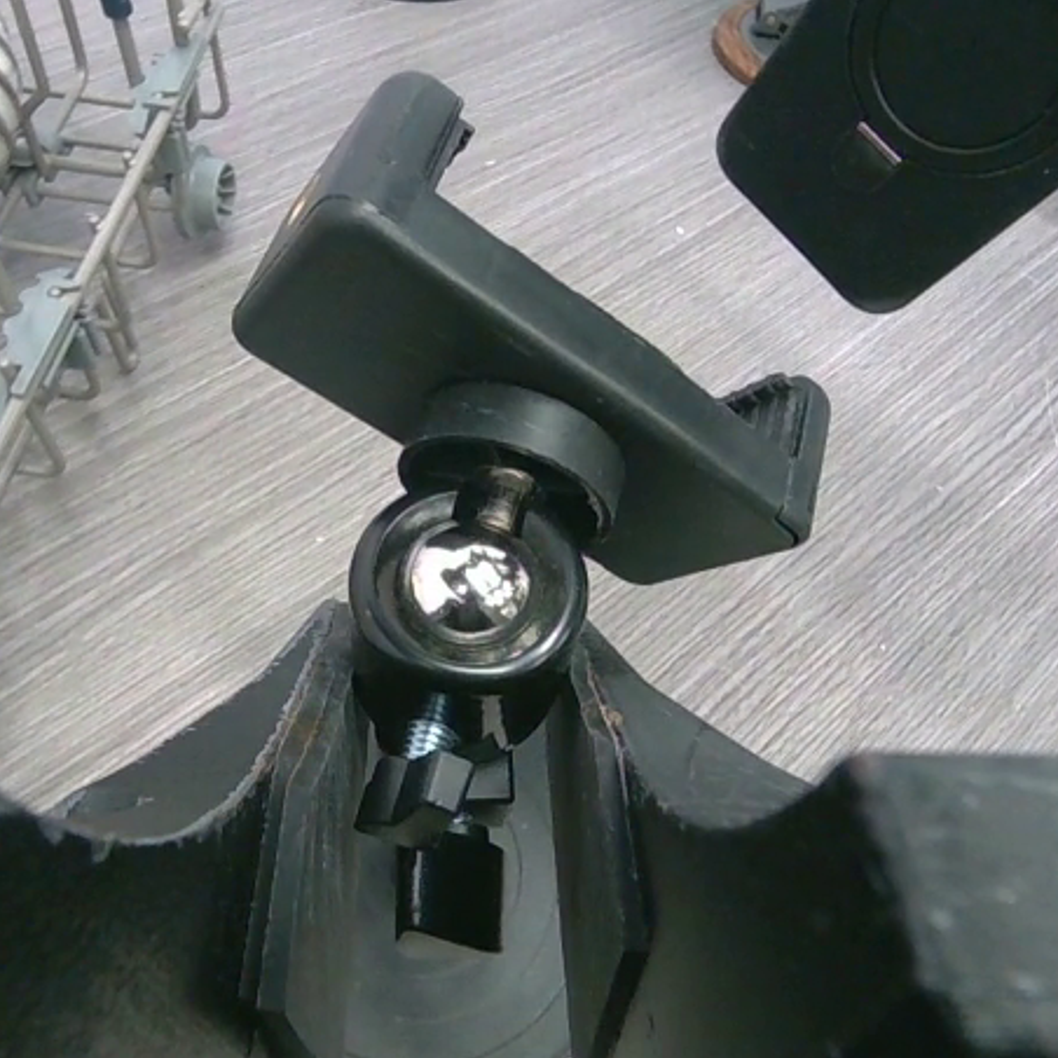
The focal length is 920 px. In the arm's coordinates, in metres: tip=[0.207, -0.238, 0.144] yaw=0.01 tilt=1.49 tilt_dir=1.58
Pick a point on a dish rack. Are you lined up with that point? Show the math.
Dish rack: at (3, 387)
Spot straight below the gripper: (456, 632)
Error right in the image: about -0.111 m
Error up in the image: about 0.087 m
Image right, in the arm's axes = (cos(yaw), sin(yaw)) = (cos(0.01), sin(0.01)) = (1.000, 0.010)
Image up, in the arm's axes = (-sin(yaw), cos(yaw)) = (-0.010, 1.000)
Move = error right * image right + error up * image up = -0.111 * (1.000, 0.010) + 0.087 * (-0.010, 1.000) = (-0.112, 0.086) m
Target = tip + move = (0.207, -0.238) + (-0.112, 0.086) = (0.095, -0.152) m
Distance to move = sqrt((-0.112)^2 + 0.086^2) = 0.141 m
Lined up (within 0.02 m)? 0.141 >= 0.02, so no
